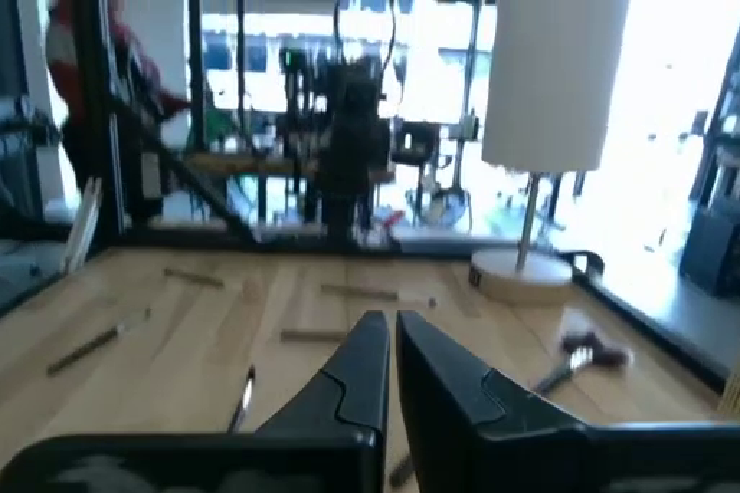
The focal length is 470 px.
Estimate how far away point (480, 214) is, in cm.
436.1
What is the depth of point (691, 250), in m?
3.182
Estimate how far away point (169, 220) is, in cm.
84.4
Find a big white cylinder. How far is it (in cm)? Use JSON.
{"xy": [556, 35], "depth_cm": 52.5}
